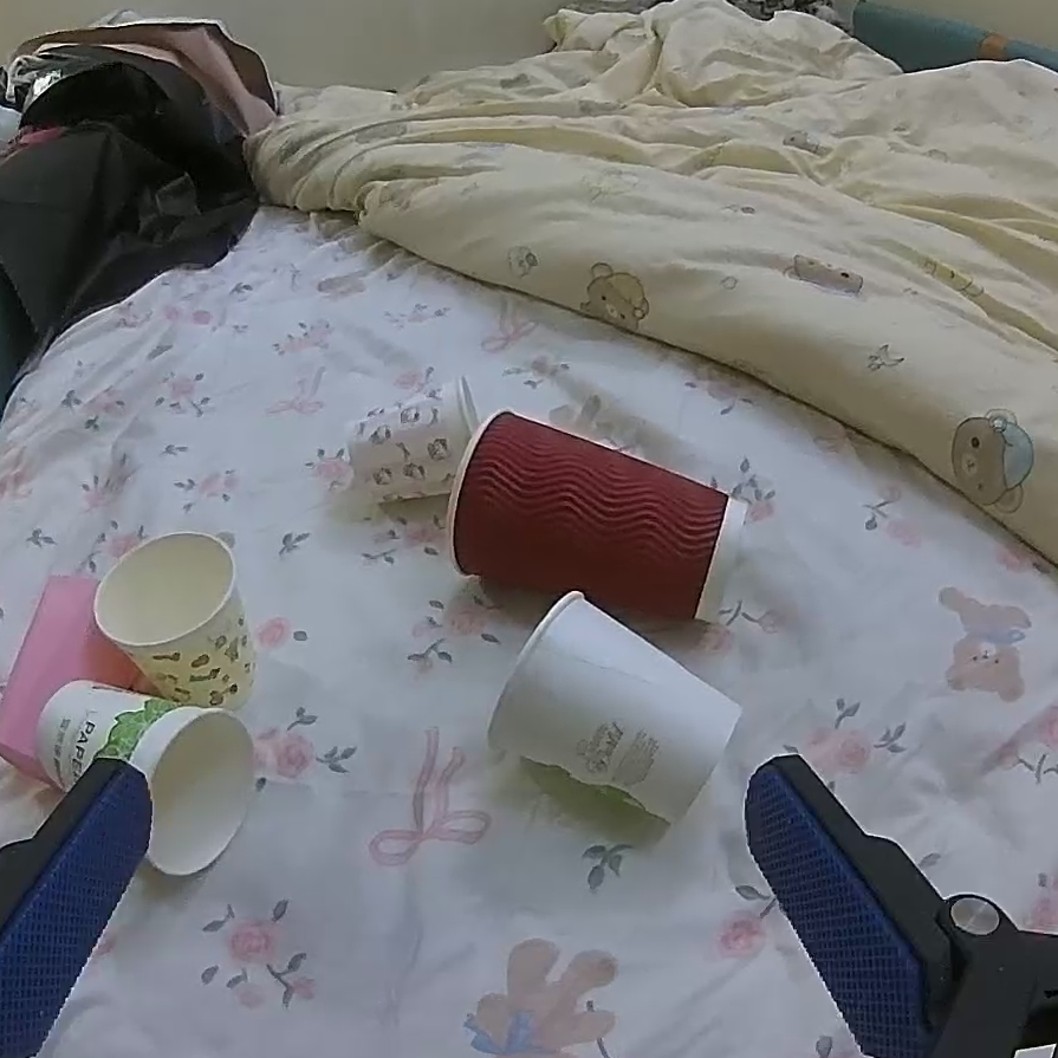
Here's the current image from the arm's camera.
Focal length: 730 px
Operator: If the small patterned cup at pixel (410, 454) were stacked directly on top of the dark red ribbed cup at pixel (596, 515), which way would the small patterned cup at pixel (410, 454) have to shift sideways in the image: left or right?
Robot: right
Operator: After a horizontal flip of the picture, which one should I tell a viewer is the rightmost, the small patterned cup at pixel (410, 454) or the dark red ribbed cup at pixel (596, 515)?
Robot: the small patterned cup
Operator: If the image were spun half a turn in its own plane, would the yellow patterned cup at pixel (180, 616) lie to the right or left of the white cup at pixel (611, 709)?
Robot: right
Operator: Suppose you skip the white cup at pixel (611, 709) except when it is farther from the camera than the small patterned cup at pixel (410, 454). Do you skip the white cup at pixel (611, 709)?
Robot: yes
